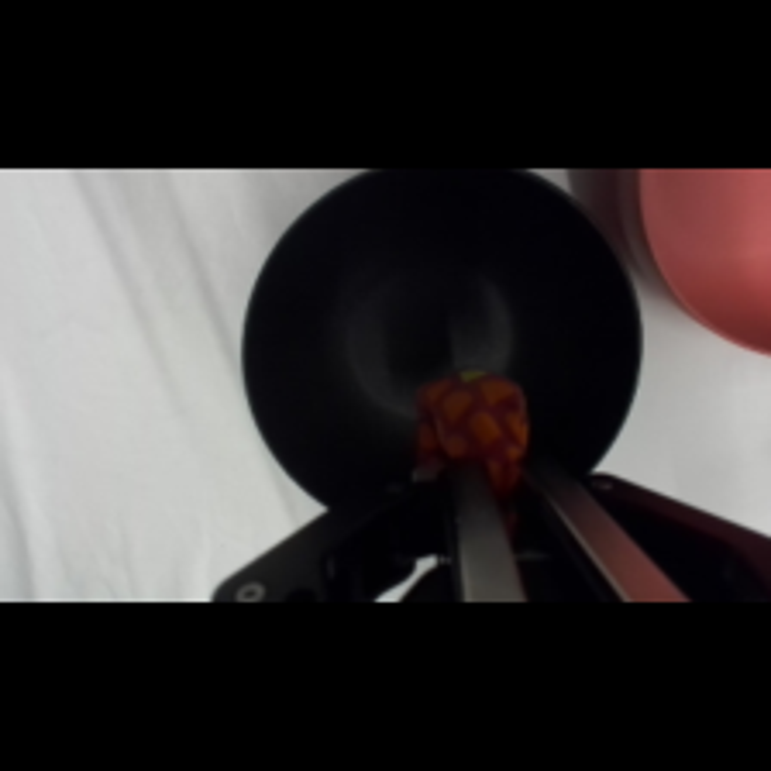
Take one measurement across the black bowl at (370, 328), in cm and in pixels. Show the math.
True size ~ 16.8 cm
Edges: (241, 353), (634, 303)
Size in the image = sqrt((634 - 241)**2 + (353 - 303)**2) = 396 px
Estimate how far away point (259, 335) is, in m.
0.19
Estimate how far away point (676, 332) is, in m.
0.23
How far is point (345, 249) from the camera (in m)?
0.20
